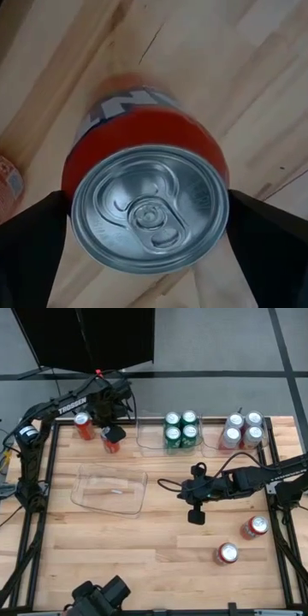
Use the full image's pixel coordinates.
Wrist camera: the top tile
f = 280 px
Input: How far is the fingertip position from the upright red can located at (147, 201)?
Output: 1.2 centimeters
